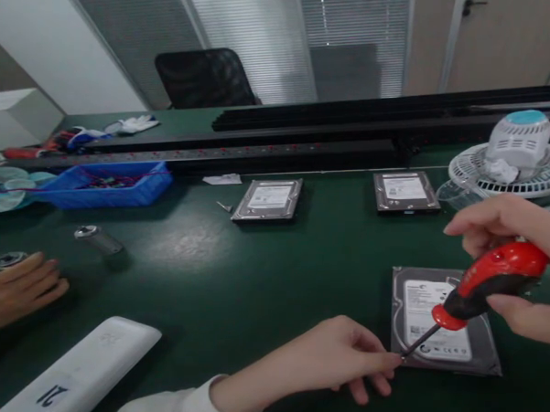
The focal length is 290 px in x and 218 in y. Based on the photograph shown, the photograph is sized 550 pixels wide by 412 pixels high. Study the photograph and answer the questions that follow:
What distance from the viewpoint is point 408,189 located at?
47.7cm

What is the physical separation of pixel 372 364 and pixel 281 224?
31.2cm

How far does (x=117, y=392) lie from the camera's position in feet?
1.013

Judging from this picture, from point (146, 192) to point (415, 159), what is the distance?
0.573 metres

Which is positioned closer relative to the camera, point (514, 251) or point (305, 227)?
point (514, 251)

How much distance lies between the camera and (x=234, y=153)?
0.674m

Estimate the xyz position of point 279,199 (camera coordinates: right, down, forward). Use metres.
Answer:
(0.010, -0.014, 0.523)

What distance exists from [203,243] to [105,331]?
0.190 metres

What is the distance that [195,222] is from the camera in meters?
0.551

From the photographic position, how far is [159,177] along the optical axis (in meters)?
0.664

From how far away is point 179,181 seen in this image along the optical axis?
72.5cm

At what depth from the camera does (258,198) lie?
540 millimetres

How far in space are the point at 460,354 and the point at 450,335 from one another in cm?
2.3

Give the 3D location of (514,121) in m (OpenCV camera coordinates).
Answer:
(0.370, -0.178, 0.389)

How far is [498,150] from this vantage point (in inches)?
15.79

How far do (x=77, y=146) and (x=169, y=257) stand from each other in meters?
0.648

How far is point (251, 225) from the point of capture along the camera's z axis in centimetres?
50.9

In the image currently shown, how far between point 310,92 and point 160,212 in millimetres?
2608

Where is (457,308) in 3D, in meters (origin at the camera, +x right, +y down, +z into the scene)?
(0.123, 0.094, 0.170)

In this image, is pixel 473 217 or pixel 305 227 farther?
pixel 305 227
